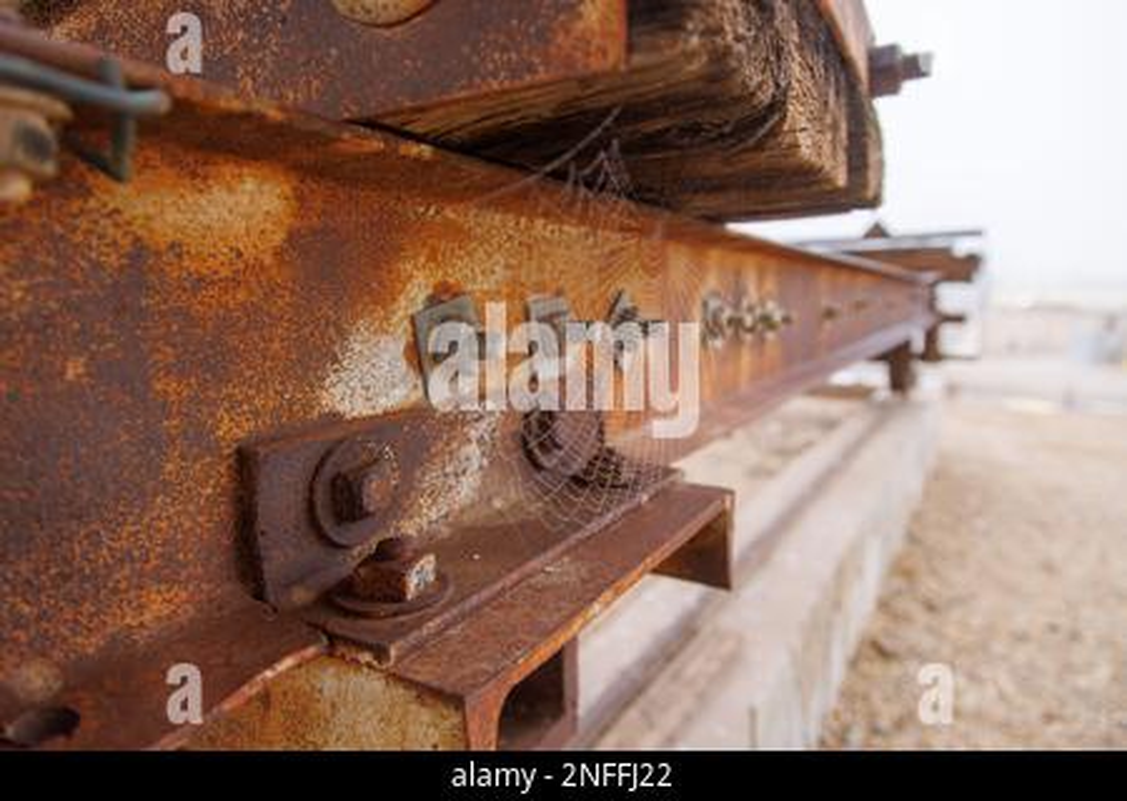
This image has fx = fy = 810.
does the rusted bolt at pixel <394, 581> sit closer to the lens than the spider web does
(A) No
(B) Yes
B
Determine whether the spot at <249, 291> is located at a distance greater than 200 mm from the camera.
(A) Yes
(B) No
A
How far is the spot at <249, 359> from where the picture was taken?
(A) 167 mm
(B) 363 mm
B
What depth does the camera see the spot at <294, 1> at?
(A) 967 mm
(B) 575 mm
(C) 342 mm
C
What is the depth value of the spot at <264, 471>?
(A) 207 mm
(B) 362 mm
B
Say how far the spider web at pixel <582, 431> is from the rusted bolt at pixel <394, 581>.
(A) 88 mm
(B) 139 mm
(C) 56 mm
(D) 218 mm
D
